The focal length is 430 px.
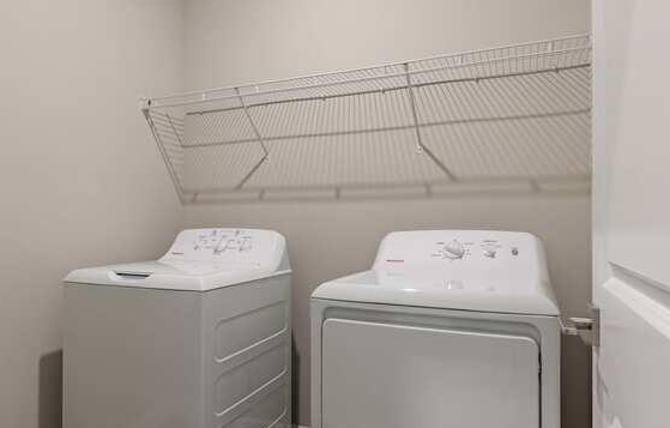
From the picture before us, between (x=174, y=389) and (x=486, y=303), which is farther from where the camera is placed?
(x=174, y=389)

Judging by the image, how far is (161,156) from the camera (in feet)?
7.68

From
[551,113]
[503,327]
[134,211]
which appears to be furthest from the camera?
[134,211]

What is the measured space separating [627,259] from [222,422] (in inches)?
55.9

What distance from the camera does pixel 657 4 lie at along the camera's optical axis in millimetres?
390

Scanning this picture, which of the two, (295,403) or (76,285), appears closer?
(76,285)

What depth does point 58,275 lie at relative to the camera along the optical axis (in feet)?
5.78

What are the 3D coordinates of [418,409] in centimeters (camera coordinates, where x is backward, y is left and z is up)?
(-120, -23, -55)

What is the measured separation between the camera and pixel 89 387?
1.58 metres

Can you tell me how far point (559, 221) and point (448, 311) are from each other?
2.88 feet

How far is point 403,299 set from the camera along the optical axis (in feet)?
4.05

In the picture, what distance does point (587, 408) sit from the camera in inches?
67.5

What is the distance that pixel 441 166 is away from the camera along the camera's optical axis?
197 centimetres

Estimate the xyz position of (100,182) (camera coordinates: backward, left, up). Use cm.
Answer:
(-196, 108, 14)

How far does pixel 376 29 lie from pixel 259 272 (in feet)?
4.21

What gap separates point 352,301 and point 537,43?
3.91 ft

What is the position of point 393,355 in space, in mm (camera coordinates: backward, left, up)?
(-1236, -168, -407)

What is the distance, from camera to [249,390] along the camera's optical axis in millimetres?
1701

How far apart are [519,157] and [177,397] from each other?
5.33 ft

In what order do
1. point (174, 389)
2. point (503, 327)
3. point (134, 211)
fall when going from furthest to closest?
point (134, 211) → point (174, 389) → point (503, 327)

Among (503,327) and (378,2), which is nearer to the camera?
(503,327)

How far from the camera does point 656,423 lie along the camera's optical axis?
40 cm

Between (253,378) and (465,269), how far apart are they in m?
0.95
